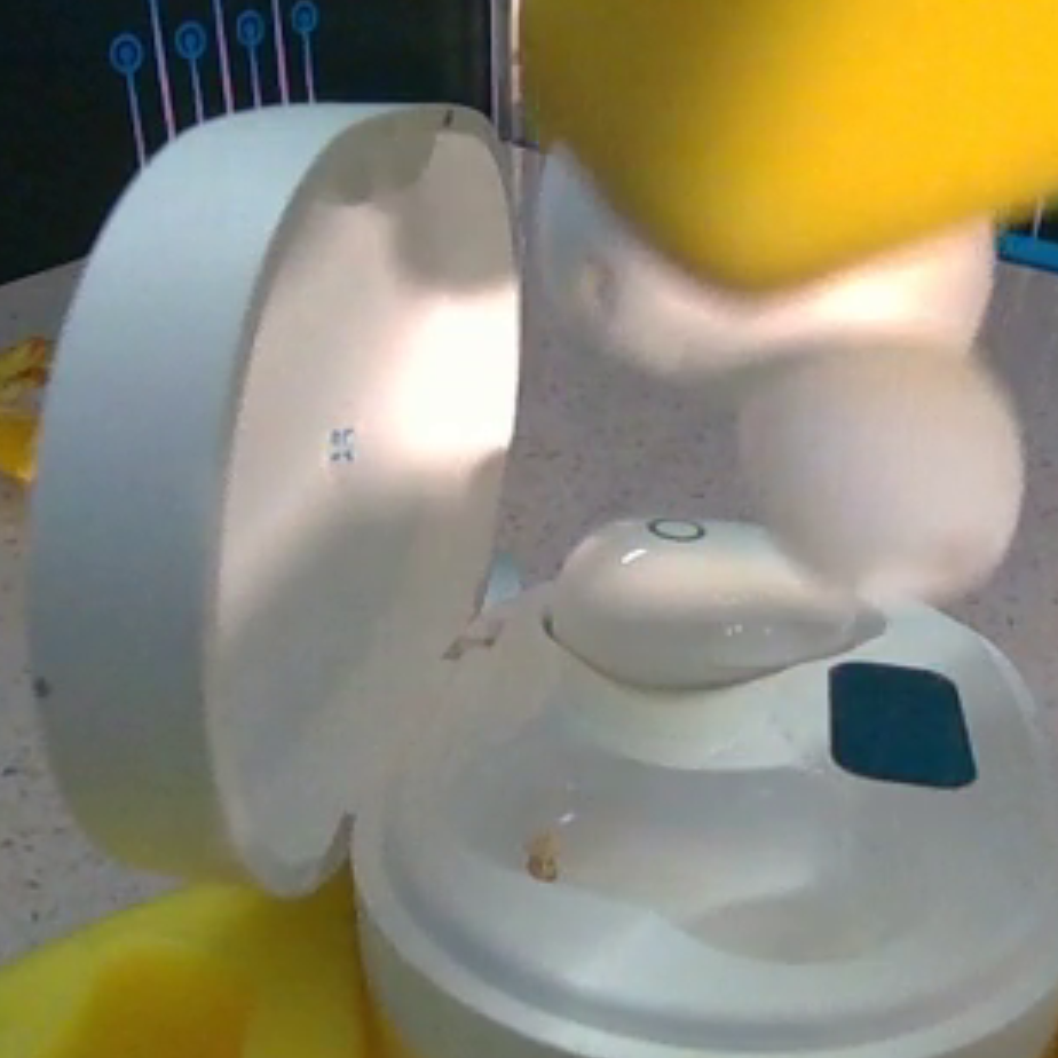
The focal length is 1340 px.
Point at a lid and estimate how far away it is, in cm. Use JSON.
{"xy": [286, 348], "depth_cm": 7.7}
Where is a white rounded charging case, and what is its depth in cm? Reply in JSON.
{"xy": [723, 956], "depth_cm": 6.0}
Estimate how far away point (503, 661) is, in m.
0.082
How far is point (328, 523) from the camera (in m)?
0.082
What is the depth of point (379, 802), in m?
0.070
